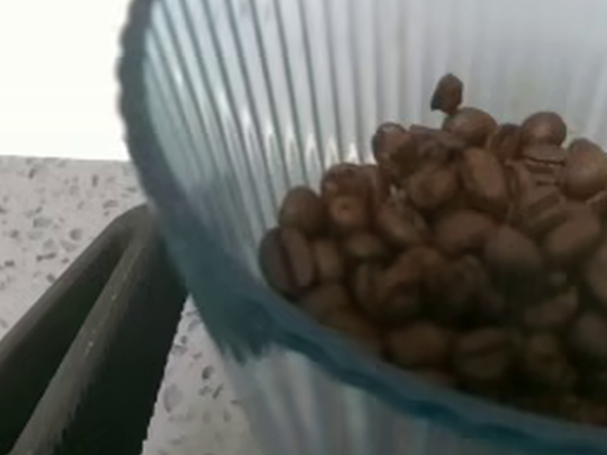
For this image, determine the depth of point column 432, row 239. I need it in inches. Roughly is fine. About 4 in.
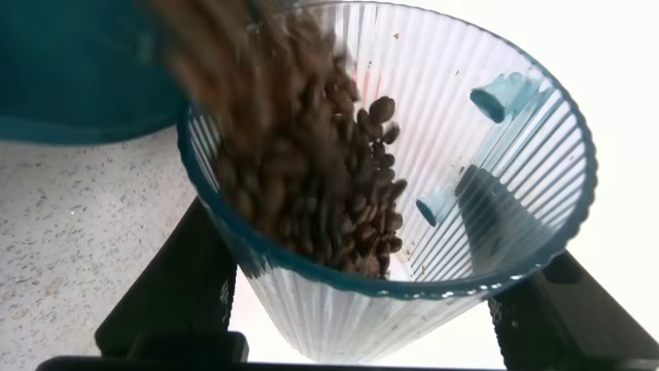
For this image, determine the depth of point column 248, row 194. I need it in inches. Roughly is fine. About 4 in.
